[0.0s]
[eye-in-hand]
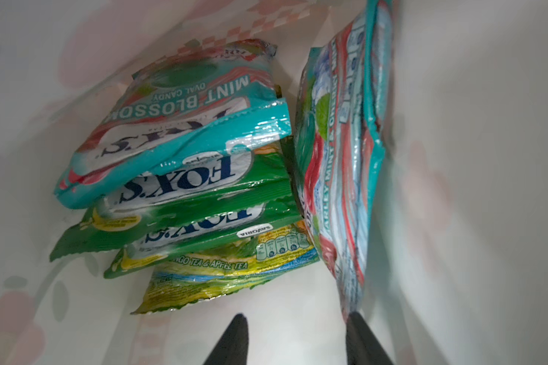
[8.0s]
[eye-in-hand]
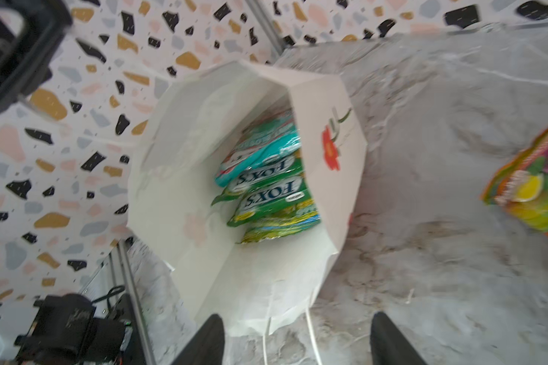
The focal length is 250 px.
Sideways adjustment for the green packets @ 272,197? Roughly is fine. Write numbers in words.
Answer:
Three centimetres to the left
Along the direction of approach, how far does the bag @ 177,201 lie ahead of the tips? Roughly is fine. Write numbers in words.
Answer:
Eighteen centimetres
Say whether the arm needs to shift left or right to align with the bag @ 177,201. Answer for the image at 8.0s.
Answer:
Left
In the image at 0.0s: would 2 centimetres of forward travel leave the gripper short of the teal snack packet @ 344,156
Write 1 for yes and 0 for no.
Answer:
1
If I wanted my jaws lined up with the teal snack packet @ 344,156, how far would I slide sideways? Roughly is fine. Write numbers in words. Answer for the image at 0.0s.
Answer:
Two centimetres to the right
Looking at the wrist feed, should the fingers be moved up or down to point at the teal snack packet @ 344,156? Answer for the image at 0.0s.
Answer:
Up
